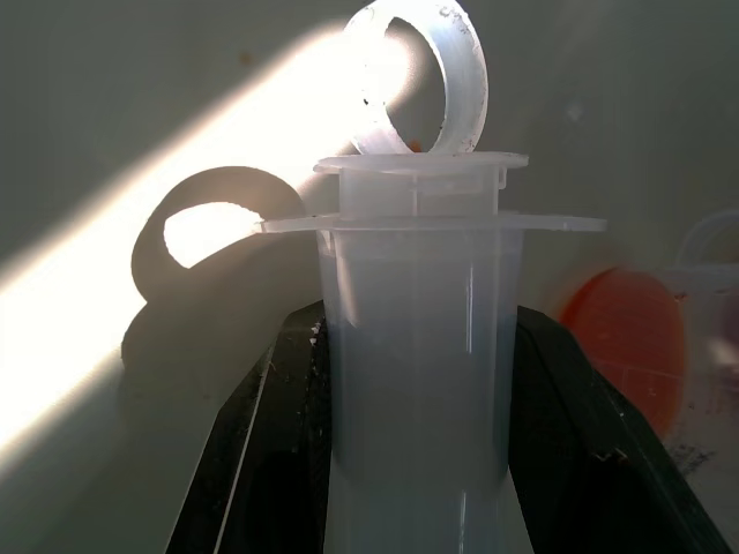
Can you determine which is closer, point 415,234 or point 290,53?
point 415,234

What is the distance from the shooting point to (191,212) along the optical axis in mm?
98

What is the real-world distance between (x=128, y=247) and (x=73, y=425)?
1.48 inches

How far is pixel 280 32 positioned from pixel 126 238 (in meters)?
0.059

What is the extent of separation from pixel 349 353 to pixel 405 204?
0.028 meters

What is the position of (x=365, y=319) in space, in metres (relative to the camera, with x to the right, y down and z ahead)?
(-0.001, 0.007, 0.078)

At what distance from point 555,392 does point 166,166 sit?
87 mm

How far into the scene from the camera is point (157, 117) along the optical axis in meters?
0.096

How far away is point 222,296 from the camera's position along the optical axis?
0.100 metres

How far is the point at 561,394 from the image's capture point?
0.065m

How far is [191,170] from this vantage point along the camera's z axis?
0.099 metres

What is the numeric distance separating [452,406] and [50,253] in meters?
0.082

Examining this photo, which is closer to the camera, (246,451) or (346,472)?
(246,451)

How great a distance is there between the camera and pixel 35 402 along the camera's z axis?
0.087m

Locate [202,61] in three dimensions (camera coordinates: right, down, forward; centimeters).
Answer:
(-3.8, -4.8, 10.0)

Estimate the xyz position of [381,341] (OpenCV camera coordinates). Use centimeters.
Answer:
(0.2, 1.1, 7.7)

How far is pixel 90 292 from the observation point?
0.091 metres

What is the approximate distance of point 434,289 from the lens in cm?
7.4

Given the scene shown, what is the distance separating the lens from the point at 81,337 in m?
0.090

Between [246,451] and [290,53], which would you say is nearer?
[246,451]

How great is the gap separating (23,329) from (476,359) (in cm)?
8.5
